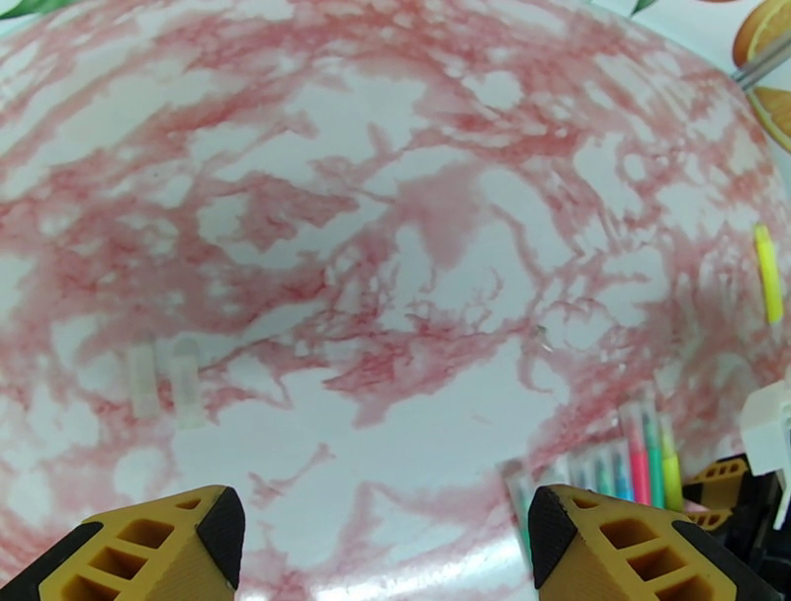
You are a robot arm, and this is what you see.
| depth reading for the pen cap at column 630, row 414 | 9.6 inches. |
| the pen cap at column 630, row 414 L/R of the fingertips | Right. |
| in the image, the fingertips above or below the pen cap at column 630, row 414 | Below. |
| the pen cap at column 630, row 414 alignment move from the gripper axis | Right by 6.5 inches, down by 3.7 inches. |
